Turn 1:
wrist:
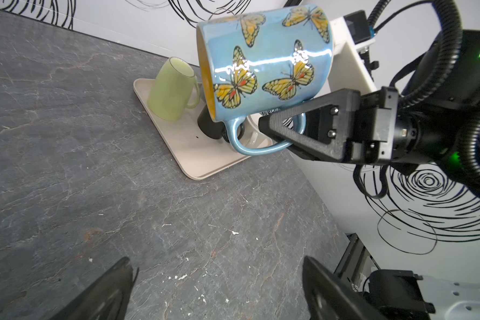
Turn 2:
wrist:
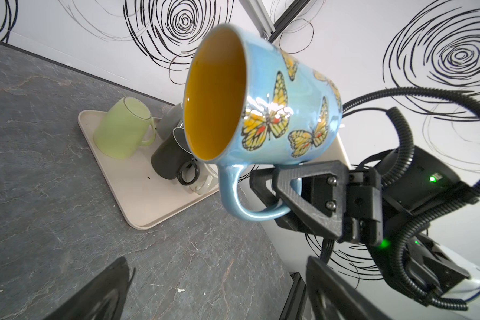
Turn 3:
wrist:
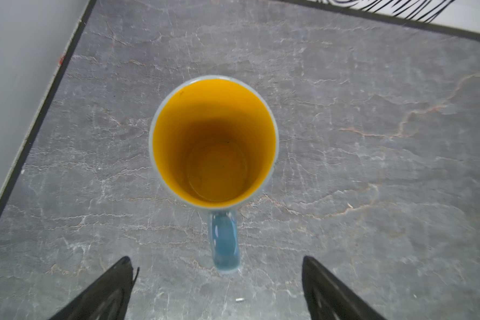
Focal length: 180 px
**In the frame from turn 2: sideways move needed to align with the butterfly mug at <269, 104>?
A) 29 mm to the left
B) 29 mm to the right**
B

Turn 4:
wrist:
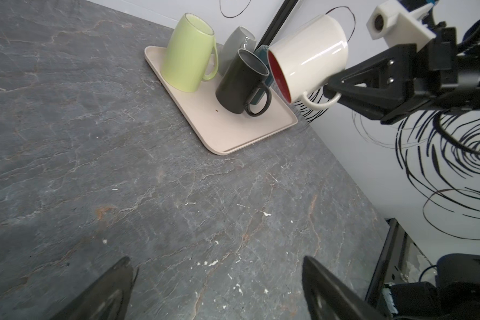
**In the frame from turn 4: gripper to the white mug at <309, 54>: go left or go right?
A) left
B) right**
B

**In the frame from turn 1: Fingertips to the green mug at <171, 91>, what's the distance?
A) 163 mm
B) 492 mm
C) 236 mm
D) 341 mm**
D

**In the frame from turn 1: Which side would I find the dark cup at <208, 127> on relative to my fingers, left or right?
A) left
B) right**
A

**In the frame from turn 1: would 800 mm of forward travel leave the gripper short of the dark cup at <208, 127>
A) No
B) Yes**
A

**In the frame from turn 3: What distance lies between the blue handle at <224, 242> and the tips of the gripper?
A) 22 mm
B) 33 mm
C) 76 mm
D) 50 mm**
A

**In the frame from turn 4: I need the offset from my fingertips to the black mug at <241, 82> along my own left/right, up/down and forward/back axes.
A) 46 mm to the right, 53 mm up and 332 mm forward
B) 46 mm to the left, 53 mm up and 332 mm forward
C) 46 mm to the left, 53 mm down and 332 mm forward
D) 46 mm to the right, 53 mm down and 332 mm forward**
A

